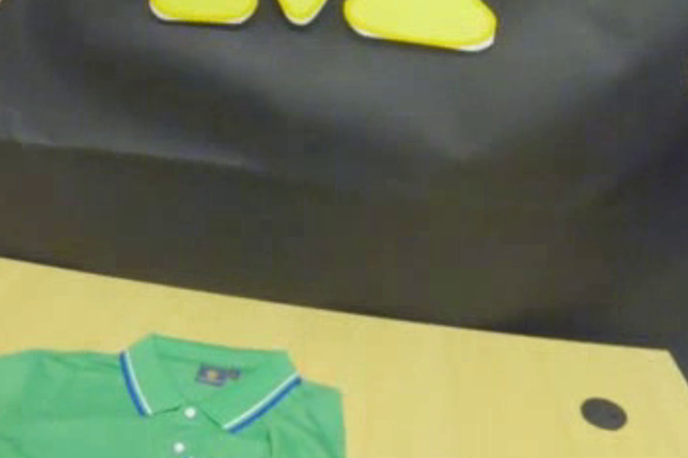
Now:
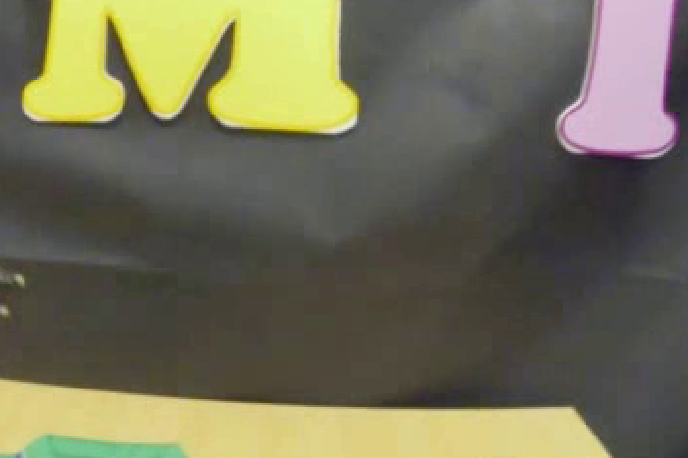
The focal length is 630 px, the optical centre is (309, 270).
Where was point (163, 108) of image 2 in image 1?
[297, 13]
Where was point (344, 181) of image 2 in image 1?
[475, 99]
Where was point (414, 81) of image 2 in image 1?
[553, 8]
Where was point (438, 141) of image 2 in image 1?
[572, 69]
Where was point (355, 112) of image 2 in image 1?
[493, 32]
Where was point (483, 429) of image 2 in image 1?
[584, 363]
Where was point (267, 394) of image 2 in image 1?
[376, 309]
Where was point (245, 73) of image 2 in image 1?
out of view
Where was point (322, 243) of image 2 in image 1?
[450, 161]
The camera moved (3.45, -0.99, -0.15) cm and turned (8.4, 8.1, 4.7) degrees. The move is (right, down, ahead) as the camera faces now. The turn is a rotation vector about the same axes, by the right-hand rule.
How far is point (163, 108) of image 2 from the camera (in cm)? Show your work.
In image 1: (297, 13)
Lens distortion: too large to triangulate
Depth ≈ 61.6 cm
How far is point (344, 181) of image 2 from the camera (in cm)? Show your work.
In image 1: (475, 99)
Lens distortion: too large to triangulate
Depth ≈ 64.4 cm
